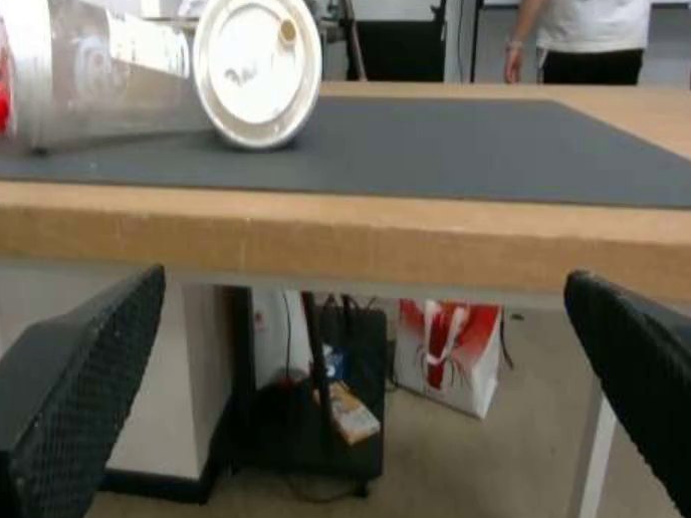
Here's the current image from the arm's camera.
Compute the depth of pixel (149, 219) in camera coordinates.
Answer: about 8.6 inches
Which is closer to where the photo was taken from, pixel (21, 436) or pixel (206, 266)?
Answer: pixel (21, 436)
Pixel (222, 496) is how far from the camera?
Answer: about 43.7 inches
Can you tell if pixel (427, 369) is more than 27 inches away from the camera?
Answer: yes
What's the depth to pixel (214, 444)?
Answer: about 45.0 inches
